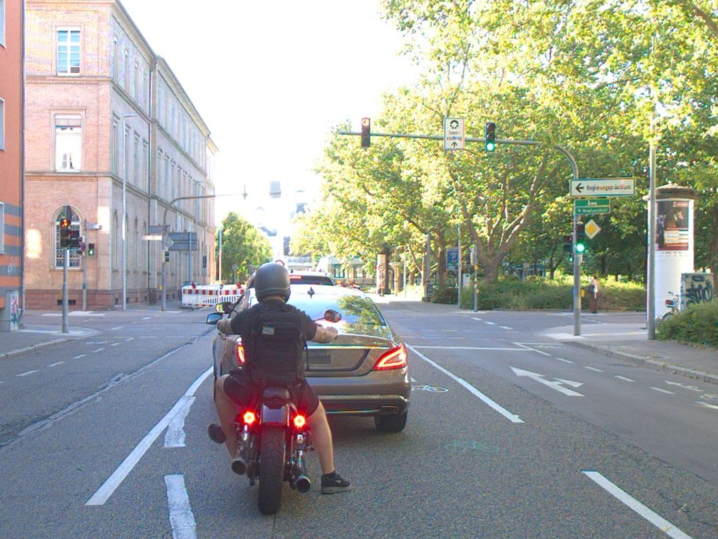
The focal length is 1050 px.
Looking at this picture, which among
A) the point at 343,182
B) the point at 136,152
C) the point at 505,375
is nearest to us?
the point at 505,375

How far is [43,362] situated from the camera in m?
20.1

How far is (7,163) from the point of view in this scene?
2931 cm

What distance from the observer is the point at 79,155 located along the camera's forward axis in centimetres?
4834

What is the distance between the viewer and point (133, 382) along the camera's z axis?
624 inches

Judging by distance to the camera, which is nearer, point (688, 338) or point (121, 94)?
point (688, 338)

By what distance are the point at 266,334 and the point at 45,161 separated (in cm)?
4323

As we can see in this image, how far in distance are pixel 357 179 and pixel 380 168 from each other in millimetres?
8128

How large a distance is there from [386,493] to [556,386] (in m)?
8.35

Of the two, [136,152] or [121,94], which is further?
[136,152]

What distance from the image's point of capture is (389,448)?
947cm

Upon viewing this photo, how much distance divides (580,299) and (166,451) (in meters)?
44.9

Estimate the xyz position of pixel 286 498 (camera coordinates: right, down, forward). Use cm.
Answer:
(-46, 139, 666)

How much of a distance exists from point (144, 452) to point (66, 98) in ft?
135

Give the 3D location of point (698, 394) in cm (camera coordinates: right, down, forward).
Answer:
(489, 171, 1530)

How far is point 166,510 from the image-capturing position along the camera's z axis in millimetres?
6597

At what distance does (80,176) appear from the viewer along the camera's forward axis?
47690 mm

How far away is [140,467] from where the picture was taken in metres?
8.61

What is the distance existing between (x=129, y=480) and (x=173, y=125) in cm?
6294

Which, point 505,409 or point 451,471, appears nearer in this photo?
point 451,471

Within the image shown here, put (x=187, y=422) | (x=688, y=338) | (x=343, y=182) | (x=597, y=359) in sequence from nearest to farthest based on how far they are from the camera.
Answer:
(x=187, y=422) < (x=597, y=359) < (x=688, y=338) < (x=343, y=182)

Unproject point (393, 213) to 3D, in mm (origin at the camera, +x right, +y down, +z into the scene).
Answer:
(2372, -3717, 72693)

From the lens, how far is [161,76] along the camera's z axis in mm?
62587
